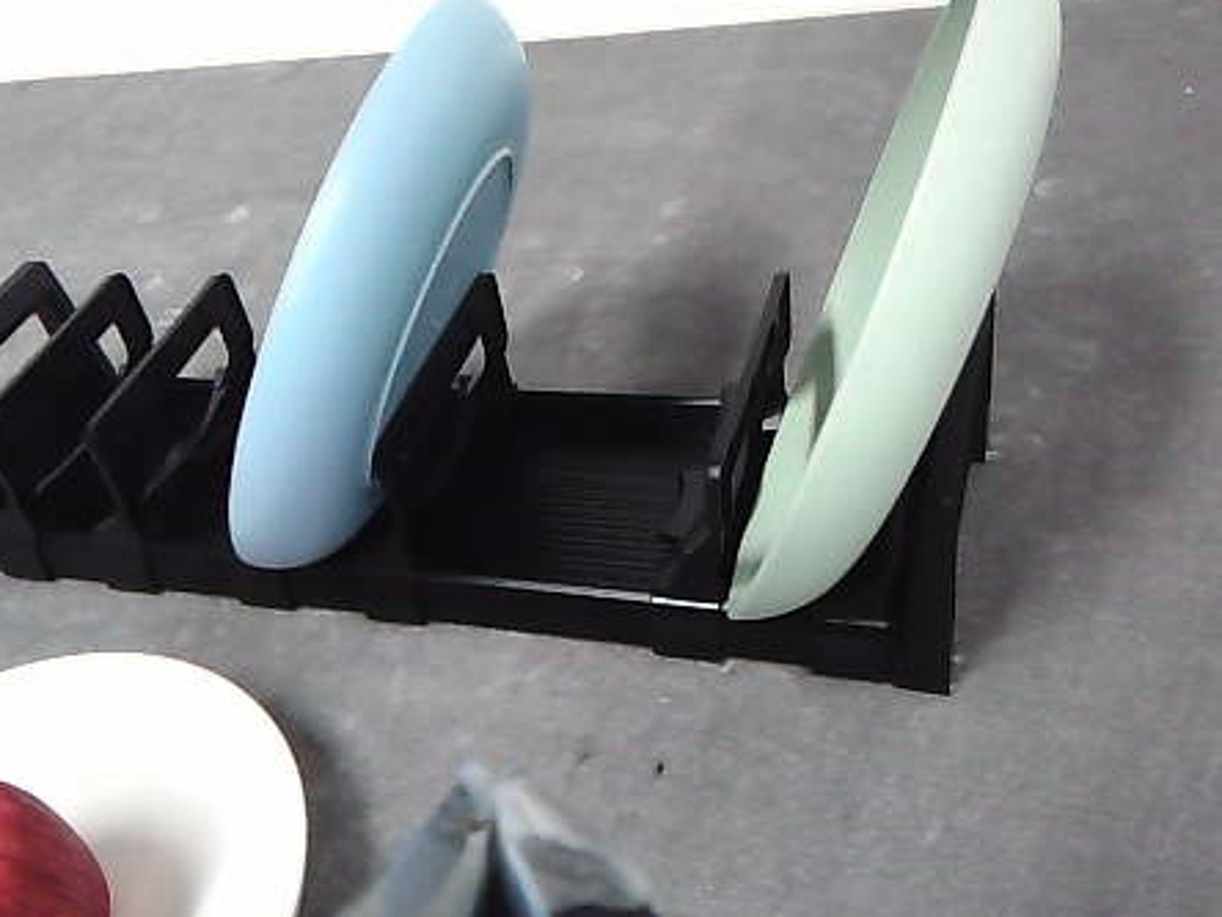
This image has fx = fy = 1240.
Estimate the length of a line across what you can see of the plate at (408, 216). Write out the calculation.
Real size ≈ 17.9 cm
Edge pixels: (253, 562), (500, 18)
Size in the image = √((500 − 253)² + (562 − 18)²) = 597 px
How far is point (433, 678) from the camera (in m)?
0.427
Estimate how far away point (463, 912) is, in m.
0.101
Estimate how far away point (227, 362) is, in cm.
57.1
